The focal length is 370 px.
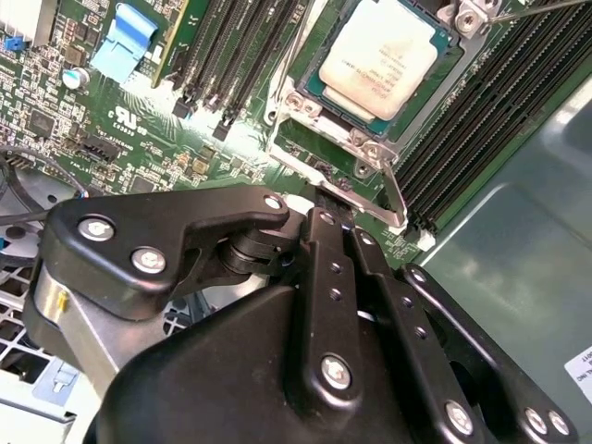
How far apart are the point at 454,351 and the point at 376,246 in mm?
41

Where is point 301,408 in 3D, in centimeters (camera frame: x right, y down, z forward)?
(0.1, 3.1, 5.9)

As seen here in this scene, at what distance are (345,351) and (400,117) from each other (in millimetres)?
144

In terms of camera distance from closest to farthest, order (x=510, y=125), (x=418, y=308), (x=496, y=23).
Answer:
(x=418, y=308) < (x=496, y=23) < (x=510, y=125)

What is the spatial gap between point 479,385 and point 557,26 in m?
0.161

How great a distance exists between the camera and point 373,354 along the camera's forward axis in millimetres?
82

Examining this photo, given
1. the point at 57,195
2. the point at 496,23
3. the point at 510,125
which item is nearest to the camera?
the point at 496,23

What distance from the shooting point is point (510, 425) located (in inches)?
3.06

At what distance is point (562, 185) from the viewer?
0.528 ft

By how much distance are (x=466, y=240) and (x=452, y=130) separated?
60 millimetres

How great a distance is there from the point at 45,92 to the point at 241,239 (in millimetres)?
149

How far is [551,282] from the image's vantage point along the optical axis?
0.474 feet

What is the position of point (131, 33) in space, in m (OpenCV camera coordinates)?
(-0.073, -0.084, 0.164)

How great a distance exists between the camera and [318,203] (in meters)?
0.144

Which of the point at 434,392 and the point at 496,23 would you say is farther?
the point at 496,23

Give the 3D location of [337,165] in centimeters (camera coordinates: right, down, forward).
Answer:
(2.3, -3.0, 19.8)

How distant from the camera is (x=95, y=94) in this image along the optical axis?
0.182 m

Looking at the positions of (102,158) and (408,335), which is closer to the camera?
(408,335)

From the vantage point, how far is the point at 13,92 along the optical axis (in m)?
0.182

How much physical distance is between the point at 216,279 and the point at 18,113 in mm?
163

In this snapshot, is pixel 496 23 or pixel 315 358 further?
pixel 496 23

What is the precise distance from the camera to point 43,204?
0.229 meters

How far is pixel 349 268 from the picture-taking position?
0.320 ft
